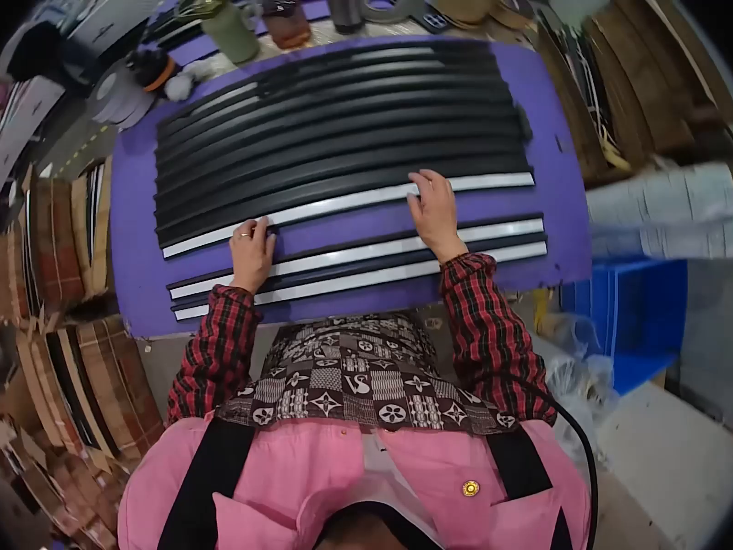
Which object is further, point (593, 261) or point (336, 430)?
point (593, 261)

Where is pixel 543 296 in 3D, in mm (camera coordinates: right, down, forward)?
(887, 97, 1207)

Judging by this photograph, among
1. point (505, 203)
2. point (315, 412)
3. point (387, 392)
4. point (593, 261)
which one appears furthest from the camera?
point (593, 261)

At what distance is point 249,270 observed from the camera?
1.420ft

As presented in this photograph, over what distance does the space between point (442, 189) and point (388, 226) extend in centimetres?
13.4

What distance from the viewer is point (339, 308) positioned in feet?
1.732

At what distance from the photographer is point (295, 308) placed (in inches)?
20.89

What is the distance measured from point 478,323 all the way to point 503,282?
222 millimetres

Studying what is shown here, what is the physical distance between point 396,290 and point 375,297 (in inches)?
1.61

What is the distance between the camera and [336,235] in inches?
19.87

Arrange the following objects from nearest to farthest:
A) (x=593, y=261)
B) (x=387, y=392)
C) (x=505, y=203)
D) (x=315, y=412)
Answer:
1. (x=315, y=412)
2. (x=387, y=392)
3. (x=505, y=203)
4. (x=593, y=261)

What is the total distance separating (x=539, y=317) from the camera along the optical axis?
1221mm

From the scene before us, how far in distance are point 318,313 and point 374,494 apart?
402mm

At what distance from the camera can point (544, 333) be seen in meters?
1.142

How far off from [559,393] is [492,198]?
2.452 ft

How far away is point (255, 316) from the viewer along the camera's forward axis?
1.363 feet

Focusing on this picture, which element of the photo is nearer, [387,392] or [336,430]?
[336,430]

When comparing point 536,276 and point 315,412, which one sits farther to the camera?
point 536,276

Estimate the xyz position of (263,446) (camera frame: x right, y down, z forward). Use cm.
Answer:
(-7.4, 12.3, 16.6)

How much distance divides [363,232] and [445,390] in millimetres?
336

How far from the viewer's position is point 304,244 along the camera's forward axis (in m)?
0.512

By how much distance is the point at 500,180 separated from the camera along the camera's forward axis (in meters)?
0.466

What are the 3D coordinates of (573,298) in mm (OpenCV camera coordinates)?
(990, 99, 1077)
